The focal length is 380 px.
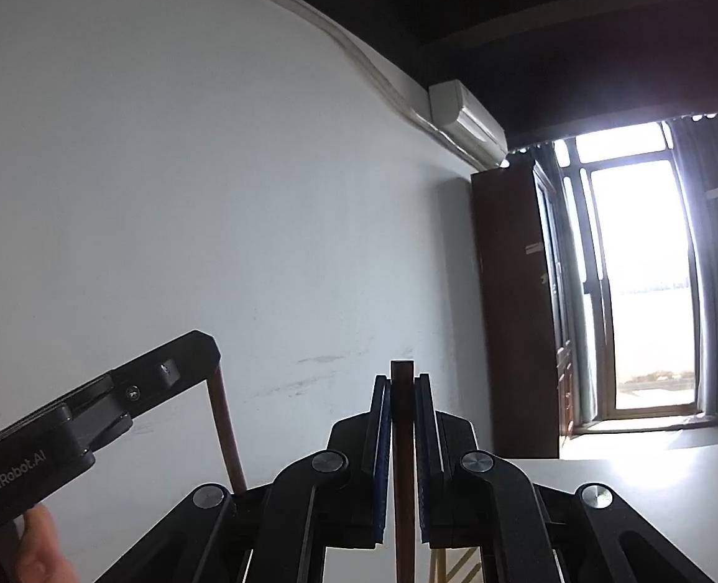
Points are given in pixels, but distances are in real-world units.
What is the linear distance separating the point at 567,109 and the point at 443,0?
1305 mm

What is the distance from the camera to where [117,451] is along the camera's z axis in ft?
2.148

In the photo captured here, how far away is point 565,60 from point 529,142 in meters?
0.792

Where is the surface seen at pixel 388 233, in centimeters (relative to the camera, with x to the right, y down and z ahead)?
(11.9, -24.1, 157.8)

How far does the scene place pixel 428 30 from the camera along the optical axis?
2061 mm

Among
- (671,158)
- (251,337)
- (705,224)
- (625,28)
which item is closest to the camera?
(251,337)

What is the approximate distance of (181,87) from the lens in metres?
0.874

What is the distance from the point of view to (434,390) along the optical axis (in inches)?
67.39

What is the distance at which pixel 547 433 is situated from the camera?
2.022m

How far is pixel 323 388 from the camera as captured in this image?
117.1 cm

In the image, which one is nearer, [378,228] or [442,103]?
[378,228]

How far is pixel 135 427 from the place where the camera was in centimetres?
70.3

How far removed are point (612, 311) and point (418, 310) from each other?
2122mm

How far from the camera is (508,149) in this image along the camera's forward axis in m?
2.873

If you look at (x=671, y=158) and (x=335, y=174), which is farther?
(x=671, y=158)

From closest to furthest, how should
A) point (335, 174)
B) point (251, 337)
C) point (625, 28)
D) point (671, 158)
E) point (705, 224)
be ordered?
point (251, 337) < point (335, 174) < point (625, 28) < point (705, 224) < point (671, 158)

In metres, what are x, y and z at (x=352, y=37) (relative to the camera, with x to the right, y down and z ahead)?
(-0.068, -1.193, 1.519)

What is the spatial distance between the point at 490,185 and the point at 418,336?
47.06 inches

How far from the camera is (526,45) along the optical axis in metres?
2.141

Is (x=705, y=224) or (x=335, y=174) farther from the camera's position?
(x=705, y=224)

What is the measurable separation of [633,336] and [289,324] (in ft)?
9.488

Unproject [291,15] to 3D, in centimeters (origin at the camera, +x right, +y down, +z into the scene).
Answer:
(-30.9, -109.6, 122.3)
